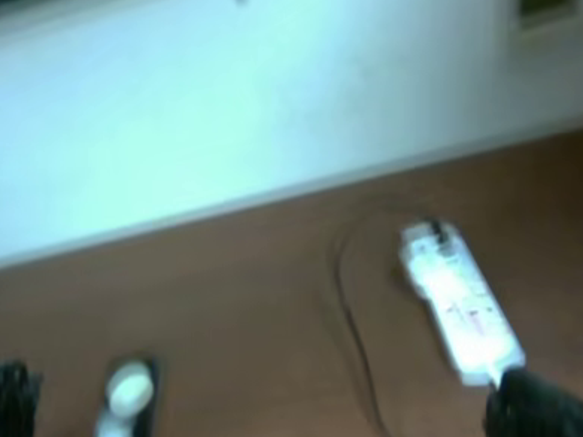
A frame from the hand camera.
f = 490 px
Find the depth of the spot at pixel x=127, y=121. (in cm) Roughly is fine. 74cm.
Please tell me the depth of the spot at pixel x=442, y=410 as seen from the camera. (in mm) 479mm.
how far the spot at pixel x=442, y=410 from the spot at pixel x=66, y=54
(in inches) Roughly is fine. 26in.
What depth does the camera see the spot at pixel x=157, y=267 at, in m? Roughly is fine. 0.74m.
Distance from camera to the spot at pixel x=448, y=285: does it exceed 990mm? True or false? False.
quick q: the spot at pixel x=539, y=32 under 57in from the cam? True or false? True.
